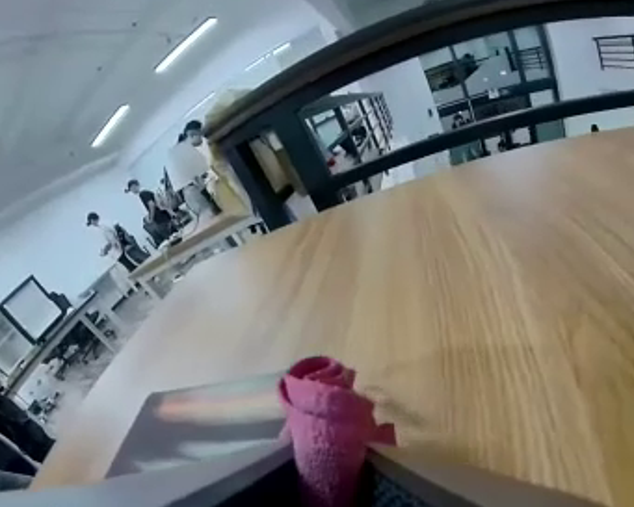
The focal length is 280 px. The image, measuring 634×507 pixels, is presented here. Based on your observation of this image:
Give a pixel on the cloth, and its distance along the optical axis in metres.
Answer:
(320, 418), 0.082 metres

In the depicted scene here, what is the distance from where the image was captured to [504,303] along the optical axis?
16.2 cm

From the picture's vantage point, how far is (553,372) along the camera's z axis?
0.108 metres

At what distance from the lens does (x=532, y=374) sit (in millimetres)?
113

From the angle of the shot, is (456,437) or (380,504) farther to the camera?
(456,437)

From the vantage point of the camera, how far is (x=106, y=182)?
5105 mm

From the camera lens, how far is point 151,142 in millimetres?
5327

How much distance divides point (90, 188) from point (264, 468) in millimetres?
6637

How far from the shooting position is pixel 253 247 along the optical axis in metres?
0.551

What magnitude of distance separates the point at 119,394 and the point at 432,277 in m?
0.419

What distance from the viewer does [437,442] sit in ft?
0.360

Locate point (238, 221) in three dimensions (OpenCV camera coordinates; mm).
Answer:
(-303, -127, 1084)

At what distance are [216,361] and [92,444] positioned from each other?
0.690ft

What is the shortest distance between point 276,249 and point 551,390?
1.380ft

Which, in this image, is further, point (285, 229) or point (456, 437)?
point (285, 229)

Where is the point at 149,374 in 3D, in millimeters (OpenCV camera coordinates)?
(-225, 152, 318)

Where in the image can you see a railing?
(506, 25)

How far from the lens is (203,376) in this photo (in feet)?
0.843

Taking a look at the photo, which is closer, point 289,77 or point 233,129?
point 289,77
